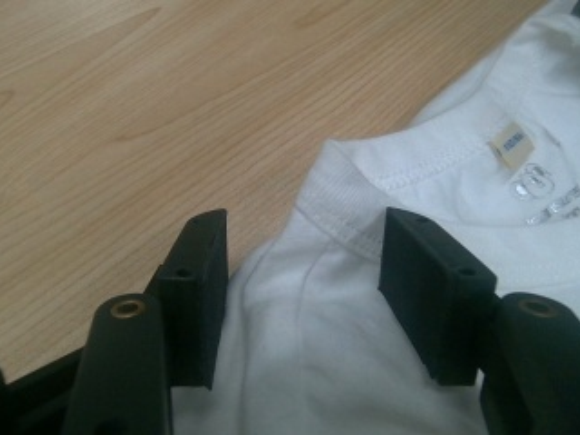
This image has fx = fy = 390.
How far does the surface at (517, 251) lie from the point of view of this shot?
It's roughly 10.0cm from the lens.
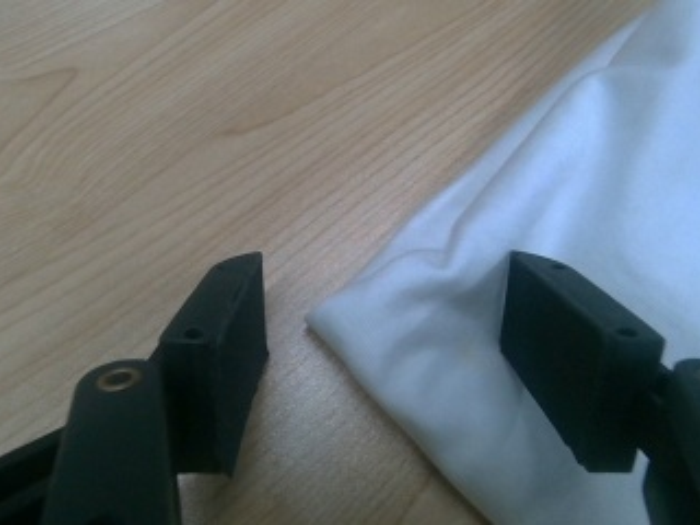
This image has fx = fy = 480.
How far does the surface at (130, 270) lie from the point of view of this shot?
It's roughly 11.3cm from the lens.
